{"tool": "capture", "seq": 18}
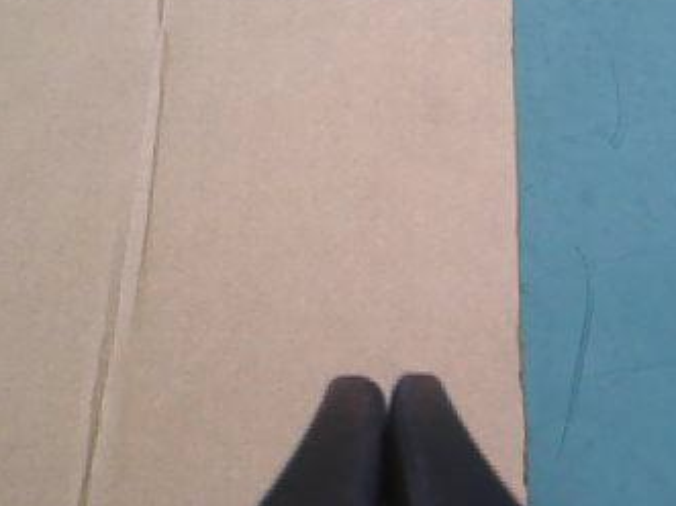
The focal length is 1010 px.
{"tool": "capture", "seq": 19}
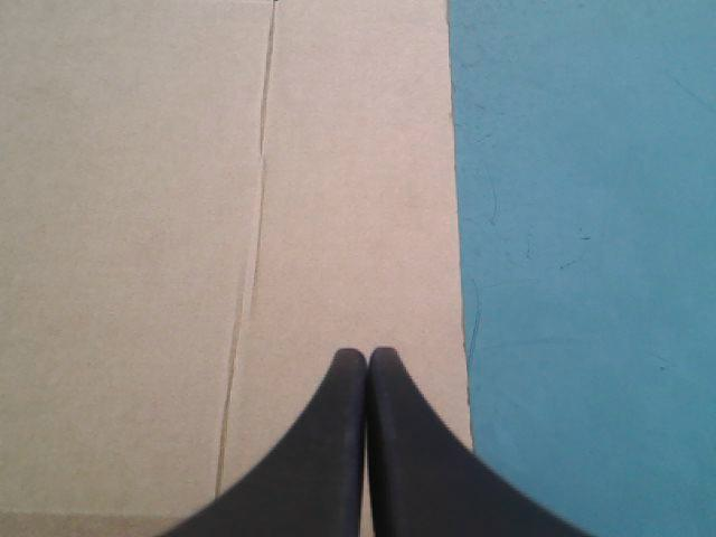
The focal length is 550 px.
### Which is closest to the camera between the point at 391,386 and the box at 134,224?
The point at 391,386.

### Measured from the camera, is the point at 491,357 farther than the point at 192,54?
No.

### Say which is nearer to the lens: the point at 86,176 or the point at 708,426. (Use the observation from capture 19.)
The point at 708,426.

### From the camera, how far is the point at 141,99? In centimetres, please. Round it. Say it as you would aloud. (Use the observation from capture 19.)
Twenty-nine centimetres.

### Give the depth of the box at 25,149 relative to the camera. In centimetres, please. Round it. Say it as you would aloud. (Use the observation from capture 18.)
Twenty-eight centimetres.

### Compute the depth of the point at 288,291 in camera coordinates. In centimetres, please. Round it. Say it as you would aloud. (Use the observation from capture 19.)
Twenty-five centimetres.

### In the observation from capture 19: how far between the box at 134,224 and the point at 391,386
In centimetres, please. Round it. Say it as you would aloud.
Twenty centimetres.

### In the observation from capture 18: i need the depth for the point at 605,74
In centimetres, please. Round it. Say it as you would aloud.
Twenty-seven centimetres.

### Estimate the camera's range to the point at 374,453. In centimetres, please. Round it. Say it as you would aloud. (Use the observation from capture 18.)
Ten centimetres.

